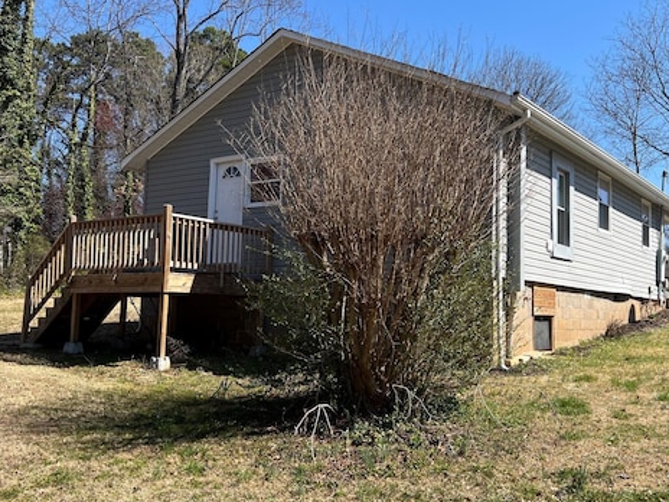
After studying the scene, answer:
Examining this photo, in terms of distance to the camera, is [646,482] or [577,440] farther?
[577,440]

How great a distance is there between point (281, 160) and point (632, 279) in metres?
11.5

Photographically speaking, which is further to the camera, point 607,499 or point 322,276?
point 322,276

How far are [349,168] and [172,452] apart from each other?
272cm

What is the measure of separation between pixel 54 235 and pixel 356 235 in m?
28.7

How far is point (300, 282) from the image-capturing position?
19.0 ft

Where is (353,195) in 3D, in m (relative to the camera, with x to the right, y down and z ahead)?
(0.15, -0.44, 5.14)

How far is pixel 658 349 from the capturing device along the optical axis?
406 inches

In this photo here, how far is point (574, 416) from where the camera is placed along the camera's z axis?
20.2 feet

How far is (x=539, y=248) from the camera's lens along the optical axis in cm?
997

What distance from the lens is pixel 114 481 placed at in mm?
4807

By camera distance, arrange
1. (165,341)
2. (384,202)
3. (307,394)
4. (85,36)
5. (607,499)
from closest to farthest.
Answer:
1. (607,499)
2. (384,202)
3. (307,394)
4. (165,341)
5. (85,36)

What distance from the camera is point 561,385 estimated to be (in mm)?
7663

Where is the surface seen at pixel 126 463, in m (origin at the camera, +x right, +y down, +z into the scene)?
(-1.61, 1.64, 5.20)

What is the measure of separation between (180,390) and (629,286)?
10.6 m

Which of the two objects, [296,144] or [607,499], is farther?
[296,144]

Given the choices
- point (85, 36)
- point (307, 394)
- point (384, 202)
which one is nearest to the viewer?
point (384, 202)

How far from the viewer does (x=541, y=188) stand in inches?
396

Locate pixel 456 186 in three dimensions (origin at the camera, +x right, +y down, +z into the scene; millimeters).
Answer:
(1000, -527, 5320)

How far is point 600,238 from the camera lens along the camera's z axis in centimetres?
1258

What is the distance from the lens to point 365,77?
6498 millimetres

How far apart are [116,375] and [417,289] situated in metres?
5.43

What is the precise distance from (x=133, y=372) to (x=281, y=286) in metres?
4.22
